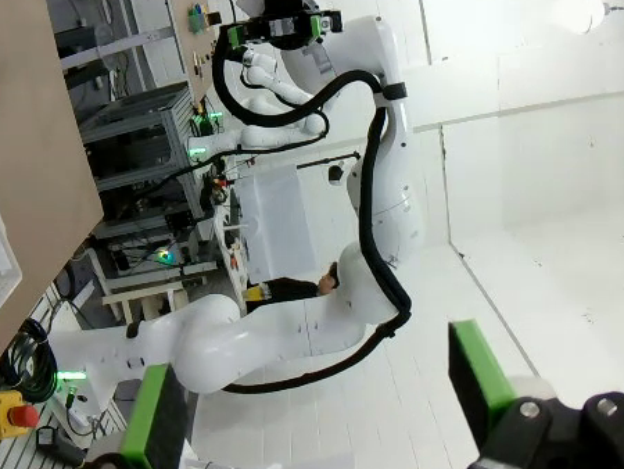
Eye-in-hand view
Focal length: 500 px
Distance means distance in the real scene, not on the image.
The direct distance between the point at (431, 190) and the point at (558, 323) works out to 5 feet.
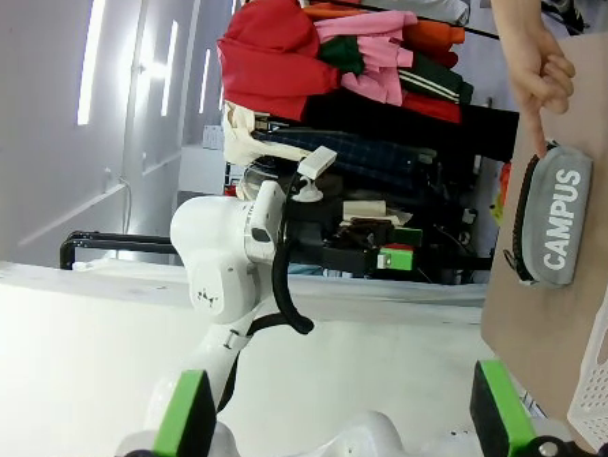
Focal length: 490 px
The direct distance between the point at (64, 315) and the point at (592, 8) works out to 8 feet.
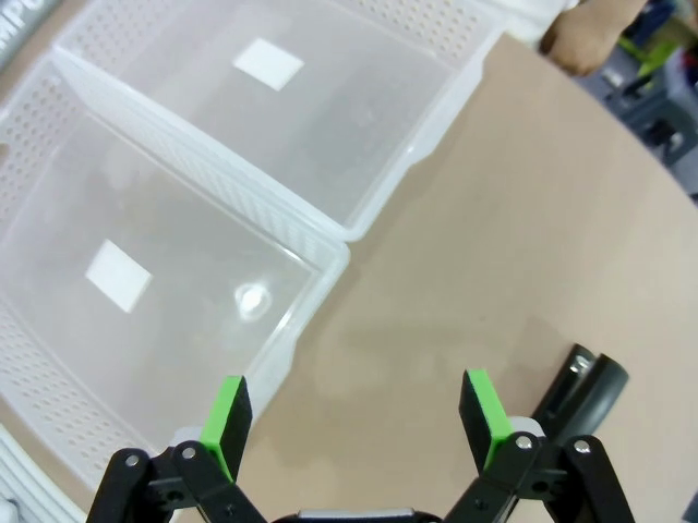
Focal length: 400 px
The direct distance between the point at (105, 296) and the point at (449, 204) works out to 1 foot.
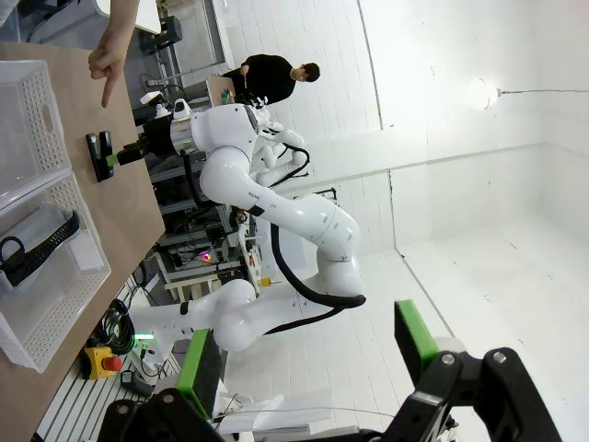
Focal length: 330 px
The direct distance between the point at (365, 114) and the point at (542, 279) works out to 9 feet.
